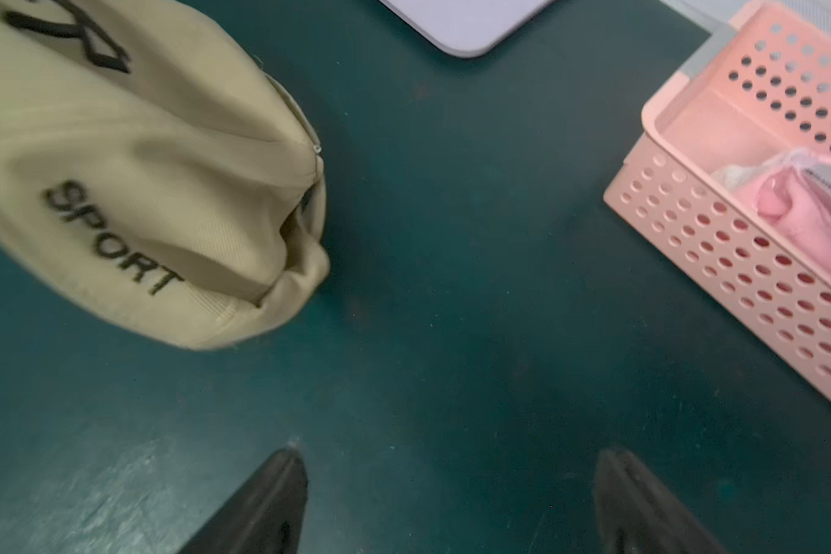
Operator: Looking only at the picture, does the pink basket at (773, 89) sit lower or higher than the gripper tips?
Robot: higher
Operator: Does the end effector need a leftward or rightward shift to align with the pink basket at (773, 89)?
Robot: right
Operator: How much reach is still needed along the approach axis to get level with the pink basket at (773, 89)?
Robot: approx. 0.332 metres
